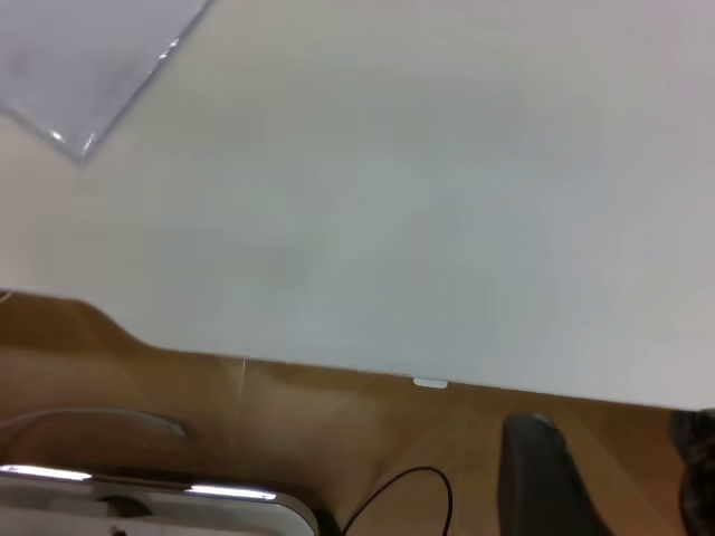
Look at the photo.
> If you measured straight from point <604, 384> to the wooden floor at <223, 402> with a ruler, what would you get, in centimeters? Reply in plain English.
I'd say 87.5cm.
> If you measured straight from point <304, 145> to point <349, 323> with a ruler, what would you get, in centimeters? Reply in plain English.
I'd say 12.1cm.
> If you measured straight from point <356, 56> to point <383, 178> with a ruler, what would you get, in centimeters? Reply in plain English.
I'd say 8.5cm.
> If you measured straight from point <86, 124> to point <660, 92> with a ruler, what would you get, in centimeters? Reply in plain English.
I'd say 38.3cm.
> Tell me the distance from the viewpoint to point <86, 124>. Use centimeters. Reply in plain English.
Point <86, 124> sits about 43.9cm away.
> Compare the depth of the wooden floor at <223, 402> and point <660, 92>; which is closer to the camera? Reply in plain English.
The nearer one is point <660, 92>.
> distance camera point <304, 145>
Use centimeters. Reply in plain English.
Point <304, 145> sits about 44.7cm away.
